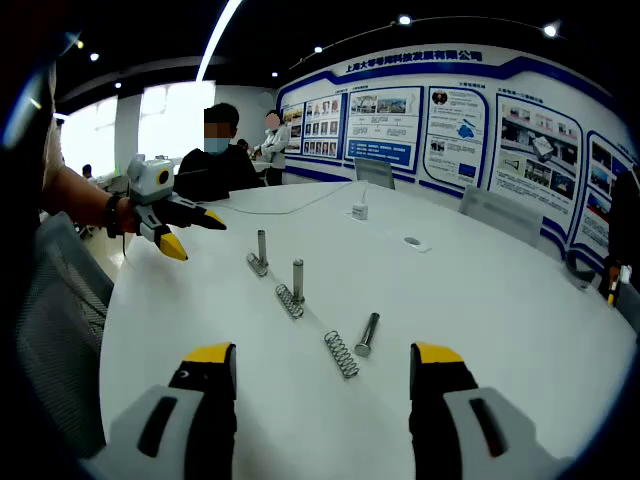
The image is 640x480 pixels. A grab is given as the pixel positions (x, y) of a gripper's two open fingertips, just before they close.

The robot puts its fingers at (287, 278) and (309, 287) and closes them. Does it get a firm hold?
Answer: Yes

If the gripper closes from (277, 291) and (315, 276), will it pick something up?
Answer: Yes

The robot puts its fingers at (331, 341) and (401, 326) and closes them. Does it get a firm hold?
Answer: No

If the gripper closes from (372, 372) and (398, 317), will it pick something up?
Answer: No

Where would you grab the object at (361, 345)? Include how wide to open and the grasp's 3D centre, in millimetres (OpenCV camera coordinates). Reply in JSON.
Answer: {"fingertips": [[354, 329], [382, 339]], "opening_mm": 33, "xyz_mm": [48, 92, 209]}

